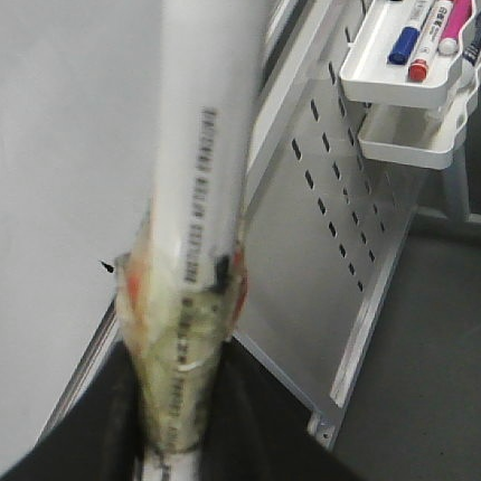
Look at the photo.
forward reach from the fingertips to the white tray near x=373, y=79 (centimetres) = 38
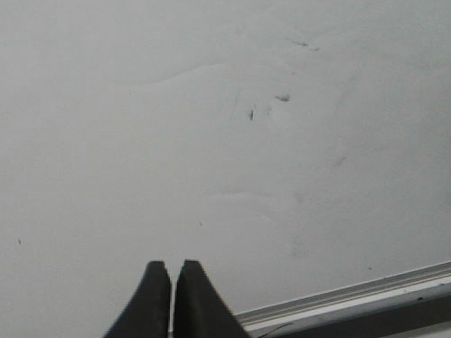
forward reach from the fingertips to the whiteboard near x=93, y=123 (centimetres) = 13
